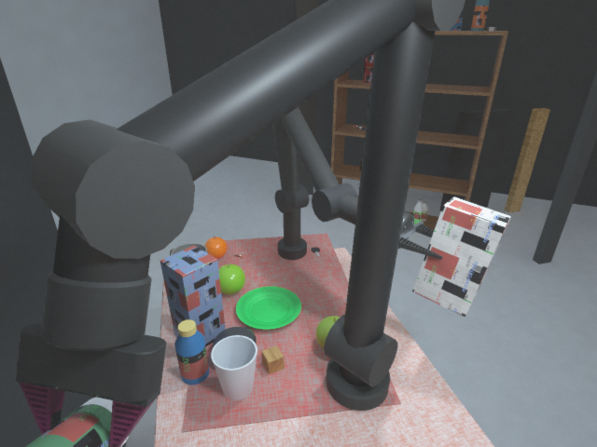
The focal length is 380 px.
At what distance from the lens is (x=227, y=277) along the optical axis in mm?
902

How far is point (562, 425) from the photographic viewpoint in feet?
4.309

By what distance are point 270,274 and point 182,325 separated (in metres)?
0.372

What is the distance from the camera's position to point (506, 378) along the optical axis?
4.876ft

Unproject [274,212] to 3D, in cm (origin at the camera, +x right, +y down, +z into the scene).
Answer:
(-17.5, -7.9, 279.6)

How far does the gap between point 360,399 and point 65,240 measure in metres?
0.540

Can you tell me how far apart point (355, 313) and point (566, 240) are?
8.066ft

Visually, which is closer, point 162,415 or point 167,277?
point 162,415

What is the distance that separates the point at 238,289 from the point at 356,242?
445 mm

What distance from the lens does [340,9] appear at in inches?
14.10

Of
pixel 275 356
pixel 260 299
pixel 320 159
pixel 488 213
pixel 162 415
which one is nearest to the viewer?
pixel 488 213

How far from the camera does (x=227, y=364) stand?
27.61 inches

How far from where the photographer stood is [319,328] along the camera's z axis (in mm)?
762

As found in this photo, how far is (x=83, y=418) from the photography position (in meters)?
0.298

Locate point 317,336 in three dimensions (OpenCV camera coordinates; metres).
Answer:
(0.038, 0.227, 0.761)

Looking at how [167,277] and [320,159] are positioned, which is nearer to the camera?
[167,277]

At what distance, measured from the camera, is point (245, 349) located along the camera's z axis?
27.42 inches

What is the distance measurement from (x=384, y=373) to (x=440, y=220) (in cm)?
28.1

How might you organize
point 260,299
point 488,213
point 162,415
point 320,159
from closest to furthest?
1. point 488,213
2. point 162,415
3. point 320,159
4. point 260,299

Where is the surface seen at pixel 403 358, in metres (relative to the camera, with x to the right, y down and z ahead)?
(0.211, 0.271, 0.765)

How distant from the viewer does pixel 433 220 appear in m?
2.655

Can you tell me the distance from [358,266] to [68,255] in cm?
39.3
